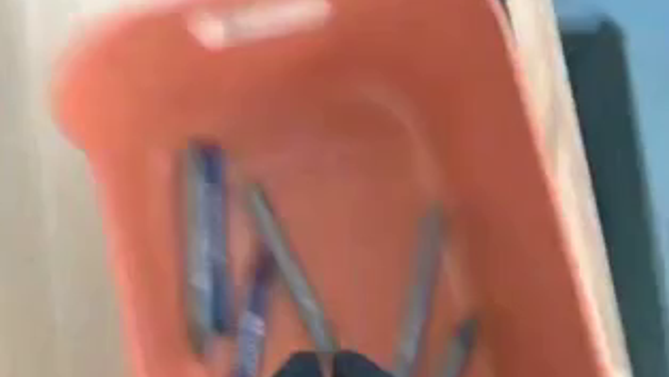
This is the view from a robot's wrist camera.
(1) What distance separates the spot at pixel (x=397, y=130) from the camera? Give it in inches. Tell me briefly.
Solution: It's about 11.2 inches away.
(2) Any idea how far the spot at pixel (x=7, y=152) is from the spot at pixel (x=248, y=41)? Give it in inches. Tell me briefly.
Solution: Somewhere around 4.3 inches.
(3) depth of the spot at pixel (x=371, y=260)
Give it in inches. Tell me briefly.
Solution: Roughly 10.8 inches.
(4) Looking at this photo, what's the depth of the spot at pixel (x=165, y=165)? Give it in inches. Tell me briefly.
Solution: Approximately 10.9 inches.
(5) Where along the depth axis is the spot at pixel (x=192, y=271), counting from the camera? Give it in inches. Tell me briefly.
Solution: Roughly 10.7 inches from the viewpoint.
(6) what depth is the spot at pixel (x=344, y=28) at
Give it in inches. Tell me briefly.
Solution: Maybe 10.4 inches.
